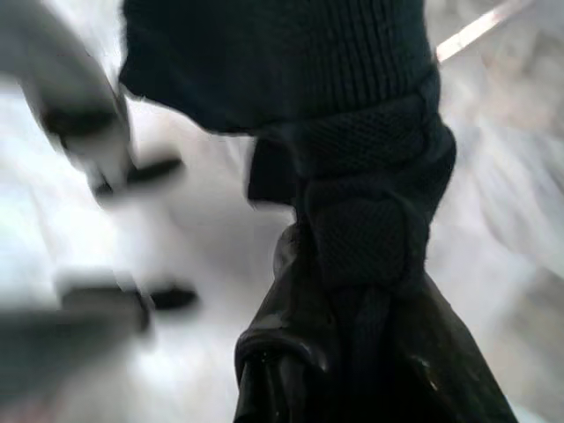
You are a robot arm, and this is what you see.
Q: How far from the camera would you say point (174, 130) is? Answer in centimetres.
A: Roughly 77.1 cm.
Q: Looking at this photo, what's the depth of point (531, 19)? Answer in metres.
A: Roughly 0.954 m.
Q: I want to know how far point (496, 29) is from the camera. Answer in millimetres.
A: Roughly 934 mm.
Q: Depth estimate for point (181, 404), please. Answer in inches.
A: Roughly 26.6 in.
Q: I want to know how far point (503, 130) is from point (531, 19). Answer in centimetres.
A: Roughly 34.2 cm.
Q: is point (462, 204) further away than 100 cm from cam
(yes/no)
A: No.
